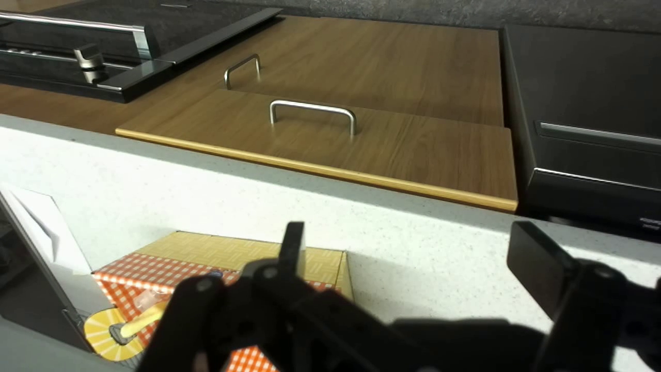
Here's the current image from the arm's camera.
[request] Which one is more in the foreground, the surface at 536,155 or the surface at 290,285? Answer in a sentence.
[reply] Looking at the surface at 536,155 and the surface at 290,285, the camera sits closer to the surface at 290,285.
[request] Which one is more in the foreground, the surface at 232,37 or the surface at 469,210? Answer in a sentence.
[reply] Looking at the surface at 232,37 and the surface at 469,210, the camera sits closer to the surface at 469,210.
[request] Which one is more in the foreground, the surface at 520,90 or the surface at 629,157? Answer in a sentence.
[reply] Looking at the surface at 520,90 and the surface at 629,157, the camera sits closer to the surface at 629,157.
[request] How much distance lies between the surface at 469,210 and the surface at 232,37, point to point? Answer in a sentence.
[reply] distance from the surface at 469,210 to the surface at 232,37 is roughly 26.3 inches
